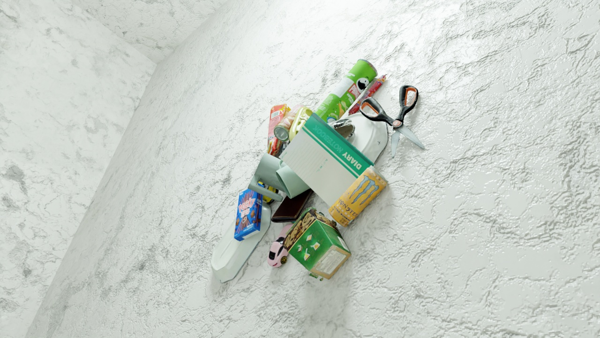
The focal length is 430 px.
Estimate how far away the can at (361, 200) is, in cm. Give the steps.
Edge pixels: (379, 173), (335, 220)
Real size ≈ 14.7 cm
Size in pixels = sqrt((379 - 335)^2 + (220 - 173)^2) = 64 px
Distance = focal length * real size / size in pixels = 430 * 14.7 / 64 = 98.8 cm
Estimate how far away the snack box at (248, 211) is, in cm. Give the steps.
Edge pixels: (247, 188), (241, 240)
Real size ≈ 15.0 cm
Size in pixels = sqrt((247 - 241)^2 + (240 - 188)^2) = 52 px
Distance = focal length * real size / size in pixels = 430 * 15.0 / 52 = 124.0 cm
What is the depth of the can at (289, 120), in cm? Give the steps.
Edge pixels: (299, 104), (282, 141)
Real size ≈ 12.5 cm
Size in pixels = sqrt((299 - 282)^2 + (141 - 104)^2) = 41 px
Distance = focal length * real size / size in pixels = 430 * 12.5 / 41 = 131.1 cm
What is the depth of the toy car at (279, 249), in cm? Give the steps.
Edge pixels: (287, 224), (276, 267)
Real size ≈ 11.3 cm
Size in pixels = sqrt((287 - 276)^2 + (267 - 224)^2) = 44 px
Distance = focal length * real size / size in pixels = 430 * 11.3 / 44 = 110.4 cm
